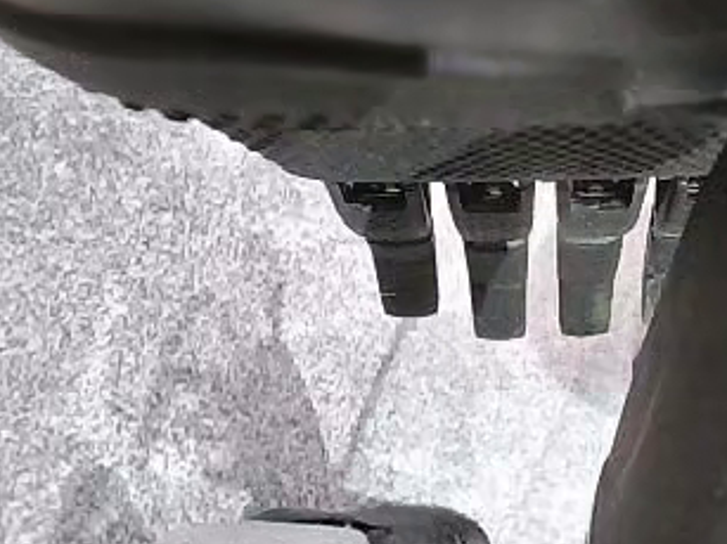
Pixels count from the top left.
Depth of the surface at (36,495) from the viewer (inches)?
Maybe 21.8 inches.
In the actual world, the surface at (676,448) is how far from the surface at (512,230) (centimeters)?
About 9.9 centimeters, straight-line.
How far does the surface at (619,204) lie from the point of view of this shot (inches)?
About 5.0 inches.
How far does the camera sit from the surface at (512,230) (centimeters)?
15.4 centimeters from the camera.
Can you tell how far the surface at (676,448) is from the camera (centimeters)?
Maybe 5.8 centimeters.
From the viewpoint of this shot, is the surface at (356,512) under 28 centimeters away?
Nope
